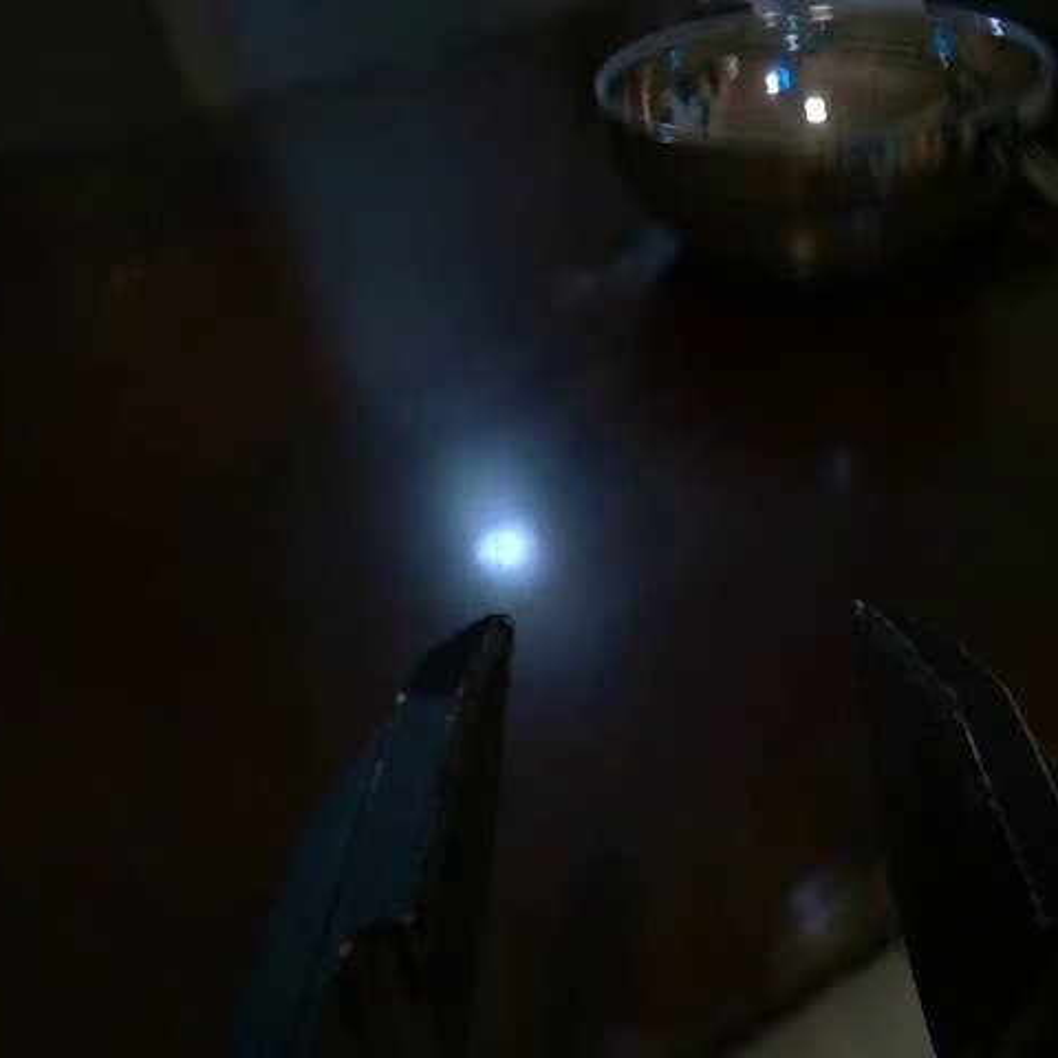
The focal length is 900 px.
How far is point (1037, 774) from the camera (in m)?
0.075
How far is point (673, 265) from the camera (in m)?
0.368
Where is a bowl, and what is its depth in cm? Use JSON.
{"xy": [871, 153], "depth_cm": 28.5}
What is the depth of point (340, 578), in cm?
24.9
